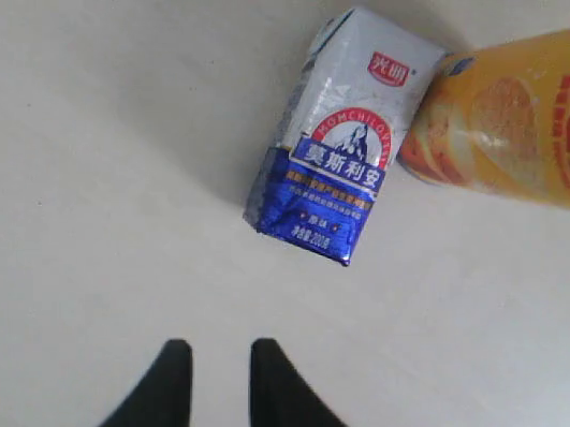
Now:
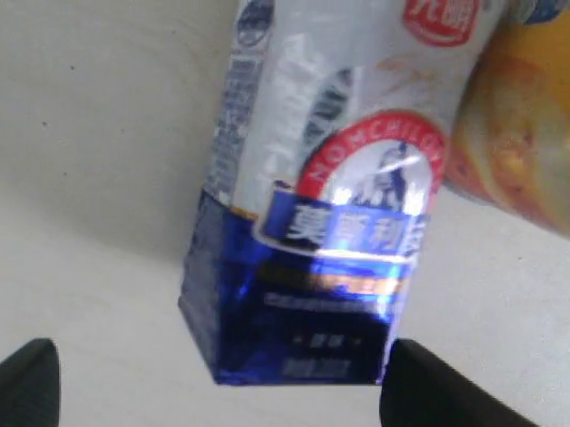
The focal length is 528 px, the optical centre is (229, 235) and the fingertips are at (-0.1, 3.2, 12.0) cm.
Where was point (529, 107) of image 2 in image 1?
[447, 110]
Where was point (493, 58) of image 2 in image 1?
[432, 91]
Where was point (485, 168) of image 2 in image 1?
[426, 147]
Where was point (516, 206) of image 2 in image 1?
[442, 169]
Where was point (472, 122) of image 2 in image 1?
[421, 123]
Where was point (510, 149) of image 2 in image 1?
[437, 133]
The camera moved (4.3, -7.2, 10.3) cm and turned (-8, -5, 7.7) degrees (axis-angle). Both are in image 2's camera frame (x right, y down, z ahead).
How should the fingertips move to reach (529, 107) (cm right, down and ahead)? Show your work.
In image 1: (447, 110)
Lens distortion: small
Without the rotation = (447, 110) rotated by (8, 5, -7.7) degrees = (490, -13)
Shift in y = -13 − 107 = -120 px
Pixels from centre = -13 − 235 = -248 px
Depth = (focal length × move down − pixels from centre × move ahead) ÷ shift = (528 × (-7.2) − (-248) × 10.3) ÷ (-120) = (-3801.6 − (-2554.4)) ÷ (-120) = -1247.2 ÷ (-120) = 10.4 cm
Right of the camera = (x − centre x) × depth ÷ focal length = (529 − 229) × 10.4 ÷ 528 = 5.9 cm
Down from the camera = (y − centre y) × depth ÷ focal length = (107 − 235) × 10.4 ÷ 528 = -2.5 cm
From the fingertips = (right, down, depth) − fingertips = (5.9, -2.5, 10.4) − (-0.1, 3.2, 12.0) = (6.0, -5.7, -1.6) cm
Would closing now pinch that exact spot? no
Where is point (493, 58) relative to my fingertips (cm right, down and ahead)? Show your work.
In image 1: (432, 91)
Lens distortion: small
Without the rotation = (432, 91) rotated by (8, 5, -7.7) degrees = (471, -31)
Shift in y = -31 − 58 = -89 px
Pixels from centre = -31 − 235 = -266 px
Depth = (focal length × move down − pixels from centre × move ahead) ÷ shift = (528 × (-7.2) − (-266) × 10.3) ÷ (-89) = (-3801.6 − (-2739.8)) ÷ (-89) = -1061.8 ÷ (-89) = 11.9 cm
Right of the camera = (x − centre x) × depth ÷ focal length = (493 − 229) × 11.9 ÷ 528 = 6.0 cm
Down from the camera = (y − centre y) × depth ÷ focal length = (58 − 235) × 11.9 ÷ 528 = -4.0 cm
From the fingertips = (right, down, depth) − fingertips = (6.0, -4.0, 11.9) − (-0.1, 3.2, 12.0) = (6.1, -7.2, -0.1) cm
Would closing now pinch that exact spot? no
